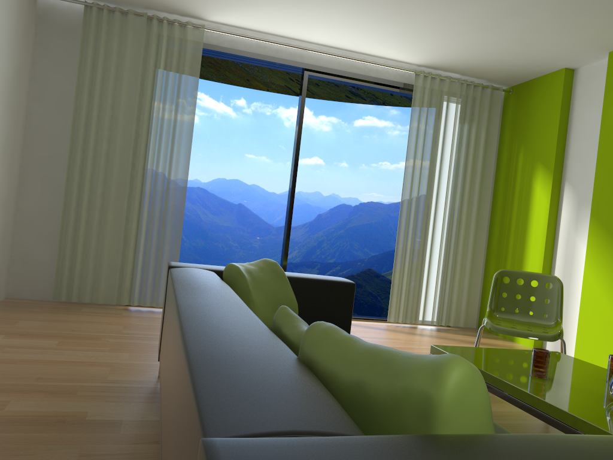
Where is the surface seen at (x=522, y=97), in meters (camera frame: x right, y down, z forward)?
(2.24, -1.36, 5.48)

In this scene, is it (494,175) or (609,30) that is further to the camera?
(494,175)

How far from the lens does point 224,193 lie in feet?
36.7

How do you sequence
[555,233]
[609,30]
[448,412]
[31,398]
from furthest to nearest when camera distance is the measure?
[555,233] > [609,30] > [31,398] > [448,412]

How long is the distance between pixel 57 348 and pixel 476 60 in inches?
169

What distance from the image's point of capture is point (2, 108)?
3.88 m

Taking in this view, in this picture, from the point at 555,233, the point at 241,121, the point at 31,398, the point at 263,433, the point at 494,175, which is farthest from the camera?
the point at 241,121

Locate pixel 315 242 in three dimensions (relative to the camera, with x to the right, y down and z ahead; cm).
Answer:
(20, 27, 1154)

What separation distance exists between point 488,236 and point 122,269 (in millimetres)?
3792

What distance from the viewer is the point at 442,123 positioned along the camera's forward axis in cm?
545

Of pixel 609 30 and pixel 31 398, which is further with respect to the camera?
pixel 609 30

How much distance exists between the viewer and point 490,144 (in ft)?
18.5

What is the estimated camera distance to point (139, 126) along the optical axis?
185 inches

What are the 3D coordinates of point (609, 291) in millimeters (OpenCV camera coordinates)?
(2394, 490, 4200)

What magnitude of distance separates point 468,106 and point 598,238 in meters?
1.93

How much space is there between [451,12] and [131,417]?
11.6 feet

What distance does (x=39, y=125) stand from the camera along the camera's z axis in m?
4.58

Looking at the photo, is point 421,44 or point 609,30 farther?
point 421,44

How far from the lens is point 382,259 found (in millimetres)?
11388

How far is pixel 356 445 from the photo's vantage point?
656mm

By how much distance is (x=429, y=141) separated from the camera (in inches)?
214

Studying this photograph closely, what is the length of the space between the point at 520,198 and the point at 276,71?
7.33 meters

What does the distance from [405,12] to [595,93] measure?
75.9 inches
